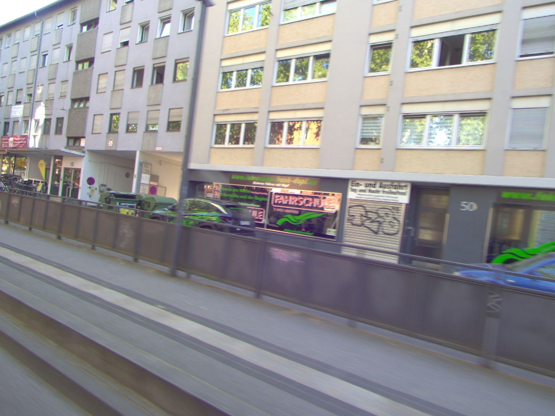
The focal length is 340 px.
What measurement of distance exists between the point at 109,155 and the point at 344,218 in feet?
66.6

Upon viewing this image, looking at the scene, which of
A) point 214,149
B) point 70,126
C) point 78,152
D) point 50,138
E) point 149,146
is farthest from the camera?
point 50,138

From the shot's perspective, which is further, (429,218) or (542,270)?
(429,218)

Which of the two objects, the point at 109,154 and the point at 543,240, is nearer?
the point at 543,240

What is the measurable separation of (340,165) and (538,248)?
283 inches

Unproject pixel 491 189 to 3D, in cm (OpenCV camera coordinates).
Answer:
(705, -59, 1108)

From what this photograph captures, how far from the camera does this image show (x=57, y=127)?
27673 mm

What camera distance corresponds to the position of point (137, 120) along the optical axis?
2194 cm

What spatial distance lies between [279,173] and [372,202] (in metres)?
4.37

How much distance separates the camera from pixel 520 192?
418 inches

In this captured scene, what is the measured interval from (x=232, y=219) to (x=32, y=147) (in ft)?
88.2

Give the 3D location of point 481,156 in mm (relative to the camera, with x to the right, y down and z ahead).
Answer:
(6824, -1658, 11279)

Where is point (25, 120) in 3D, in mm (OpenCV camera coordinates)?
(-21781, -7328, 30588)

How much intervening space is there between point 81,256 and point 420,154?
10961 millimetres

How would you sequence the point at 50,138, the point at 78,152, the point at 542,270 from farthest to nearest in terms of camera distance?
the point at 50,138 > the point at 78,152 > the point at 542,270

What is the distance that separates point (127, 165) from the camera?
27613mm

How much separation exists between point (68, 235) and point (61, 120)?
27143 millimetres

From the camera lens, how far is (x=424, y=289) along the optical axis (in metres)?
3.65

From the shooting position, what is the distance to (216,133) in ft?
59.4

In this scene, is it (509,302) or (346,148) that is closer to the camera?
(509,302)

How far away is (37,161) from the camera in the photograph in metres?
30.1

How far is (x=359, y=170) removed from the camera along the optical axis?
1350 cm

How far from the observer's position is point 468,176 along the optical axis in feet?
37.1
